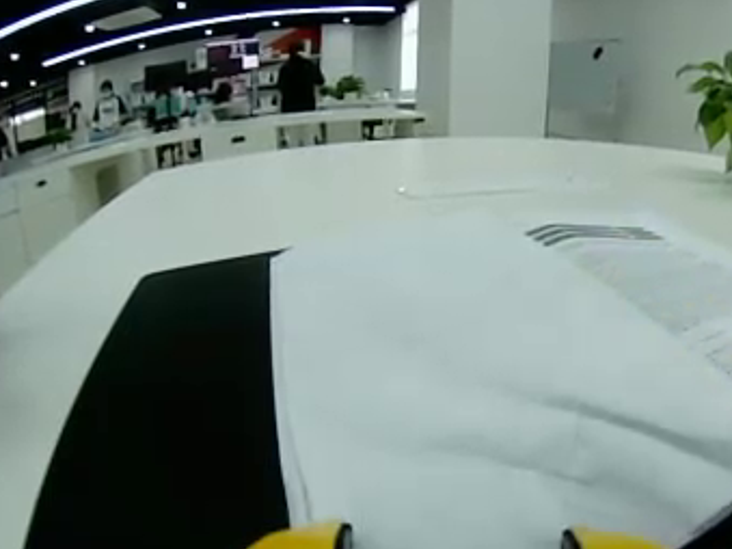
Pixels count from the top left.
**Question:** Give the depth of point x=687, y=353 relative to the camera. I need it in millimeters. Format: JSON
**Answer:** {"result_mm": 167}

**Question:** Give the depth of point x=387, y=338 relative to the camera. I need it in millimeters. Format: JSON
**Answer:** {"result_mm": 214}

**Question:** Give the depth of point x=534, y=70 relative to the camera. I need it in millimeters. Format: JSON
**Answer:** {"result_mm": 2668}

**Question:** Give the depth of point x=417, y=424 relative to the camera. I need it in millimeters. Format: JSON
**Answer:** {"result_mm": 156}

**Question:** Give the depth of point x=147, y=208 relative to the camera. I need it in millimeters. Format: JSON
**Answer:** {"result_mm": 580}

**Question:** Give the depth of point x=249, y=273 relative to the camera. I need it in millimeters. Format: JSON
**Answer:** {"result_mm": 316}

